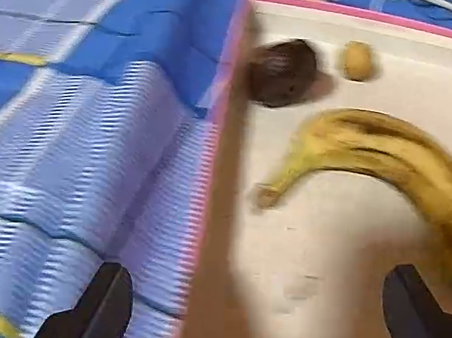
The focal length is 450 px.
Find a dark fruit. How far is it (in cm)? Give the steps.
Location: (282, 72)
Edge pixels: (248, 80), (318, 67)
Size in the image = sqrt((318 - 248)^2 + (80 - 67)^2) = 71 px
Physical size: about 3.9 cm
Depth = focal length * physical size / size in the image = 450 * 3.9 / 71 = 24.7 cm
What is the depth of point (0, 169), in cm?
20.2
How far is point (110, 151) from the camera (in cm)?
18.9
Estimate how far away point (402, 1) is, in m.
0.359
